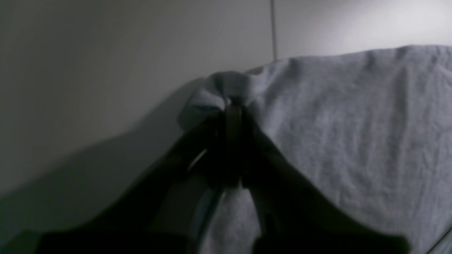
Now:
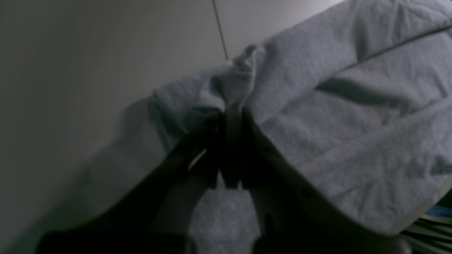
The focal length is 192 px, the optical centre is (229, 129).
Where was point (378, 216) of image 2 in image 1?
out of view
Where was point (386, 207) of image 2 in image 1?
out of view
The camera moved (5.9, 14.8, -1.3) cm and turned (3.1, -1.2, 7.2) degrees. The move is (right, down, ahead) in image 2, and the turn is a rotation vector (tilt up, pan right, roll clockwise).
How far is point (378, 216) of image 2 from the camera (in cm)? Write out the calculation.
In image 1: out of view, so can't triangulate
Estimated depth: about 19.8 cm
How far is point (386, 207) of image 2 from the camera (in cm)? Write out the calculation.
In image 1: out of view, so can't triangulate
Estimated depth: about 20.0 cm
